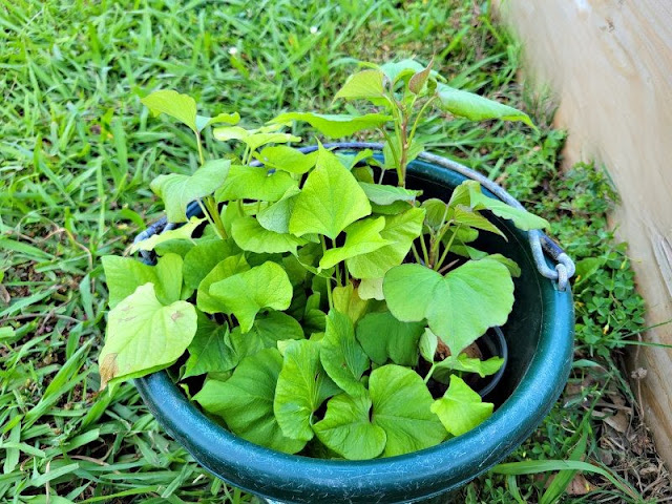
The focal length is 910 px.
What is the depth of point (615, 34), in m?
0.94
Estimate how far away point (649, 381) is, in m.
0.91
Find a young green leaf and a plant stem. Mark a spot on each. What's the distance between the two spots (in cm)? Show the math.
Young green leaf: at (452, 299), depth ≈ 64.9 cm
Plant stem: at (328, 279), depth ≈ 73.3 cm
Gap across the image ≈ 8.9 cm
Depth gap = 73.3 - 64.9 = 8.4 cm
Straight-line distance = sqrt(gap across the image^2 + depth gap^2) = sqrt(8.9^2 + 8.4^2) = 12.2 cm
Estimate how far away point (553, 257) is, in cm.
74.8
